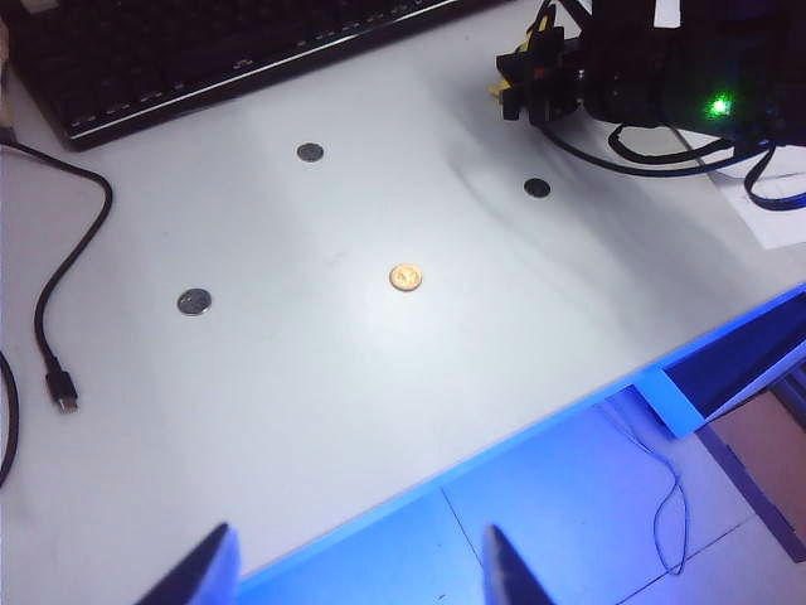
fingertips to the golden coin @ (x=404, y=276), forward component along the tool axis only, in cm?
Answer:
25.5 centimeters
